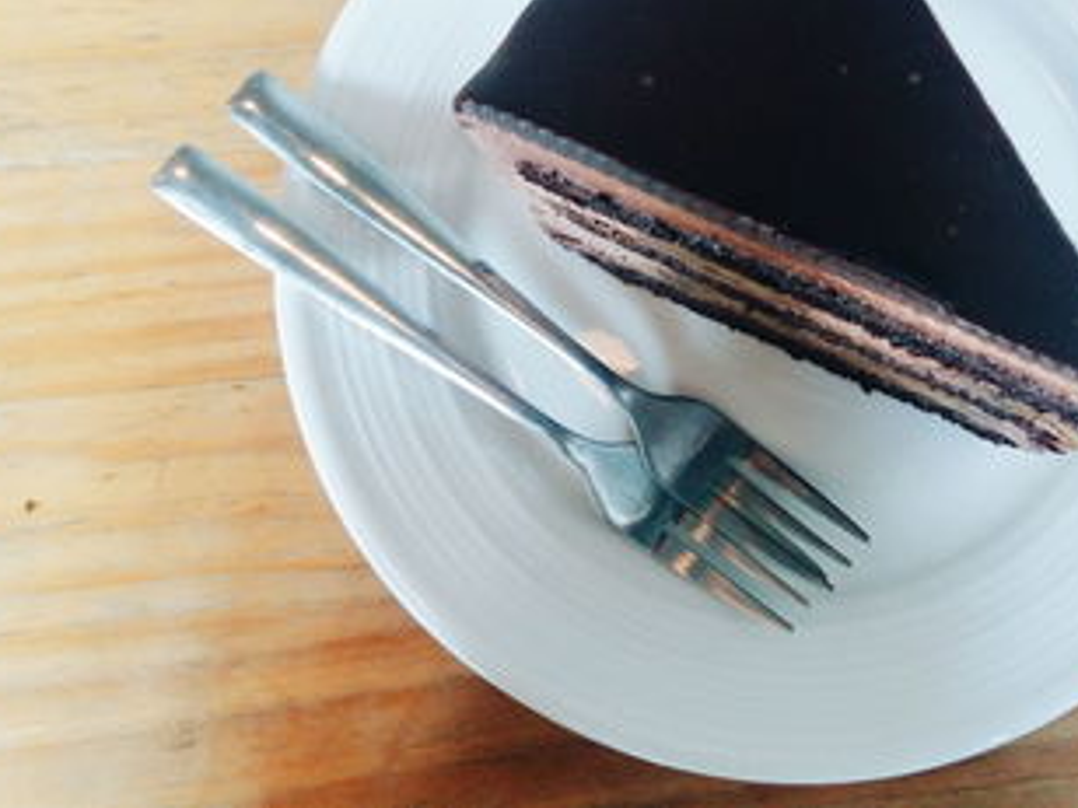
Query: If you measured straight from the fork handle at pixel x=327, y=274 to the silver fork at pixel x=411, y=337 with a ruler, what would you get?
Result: Between the fork handle at pixel x=327, y=274 and the silver fork at pixel x=411, y=337, the distance is 1.9 cm.
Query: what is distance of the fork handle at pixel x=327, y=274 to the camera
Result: The range from the camera to the fork handle at pixel x=327, y=274 is 35.6 cm.
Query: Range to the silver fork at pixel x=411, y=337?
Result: Relative to the camera, the silver fork at pixel x=411, y=337 sits at a depth of 35.8 cm.
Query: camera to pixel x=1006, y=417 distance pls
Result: Along the camera's viewing axis, pixel x=1006, y=417 is 37.9 cm out.
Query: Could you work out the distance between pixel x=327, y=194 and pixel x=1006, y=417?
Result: A string stretched from pixel x=327, y=194 to pixel x=1006, y=417 would measure 13.8 cm.
